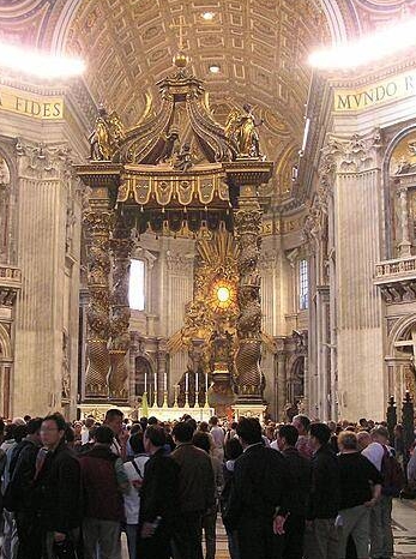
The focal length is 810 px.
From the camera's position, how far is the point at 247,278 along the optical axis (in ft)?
45.6

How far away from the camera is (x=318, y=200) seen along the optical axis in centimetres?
2382

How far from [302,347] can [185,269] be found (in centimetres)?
591

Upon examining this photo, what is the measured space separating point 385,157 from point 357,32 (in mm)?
3179

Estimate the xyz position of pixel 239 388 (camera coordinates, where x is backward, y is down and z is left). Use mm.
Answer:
(-14024, 1888, -542)

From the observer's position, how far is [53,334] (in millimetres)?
18743

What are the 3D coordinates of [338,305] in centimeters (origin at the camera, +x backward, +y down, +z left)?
(-1859, 59, -301)

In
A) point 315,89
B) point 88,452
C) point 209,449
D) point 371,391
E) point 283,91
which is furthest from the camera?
point 283,91

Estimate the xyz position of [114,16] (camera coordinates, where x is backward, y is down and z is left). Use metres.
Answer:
(-22.47, -7.29, 2.59)

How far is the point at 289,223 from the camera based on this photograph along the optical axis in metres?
31.4

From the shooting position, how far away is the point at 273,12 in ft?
75.1

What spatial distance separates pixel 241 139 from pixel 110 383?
4934 mm

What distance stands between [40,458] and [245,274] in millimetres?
8744

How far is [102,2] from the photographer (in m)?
21.5

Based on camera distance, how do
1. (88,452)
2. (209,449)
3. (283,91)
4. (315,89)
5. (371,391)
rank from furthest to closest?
(283,91), (315,89), (371,391), (209,449), (88,452)

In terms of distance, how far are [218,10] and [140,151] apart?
10.6 meters

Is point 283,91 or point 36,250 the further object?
point 283,91

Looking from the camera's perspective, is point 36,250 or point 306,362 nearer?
point 36,250

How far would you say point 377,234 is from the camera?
18.3m

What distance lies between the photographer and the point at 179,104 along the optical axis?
15086 mm

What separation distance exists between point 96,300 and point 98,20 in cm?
1059

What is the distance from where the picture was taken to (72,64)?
20.3 metres
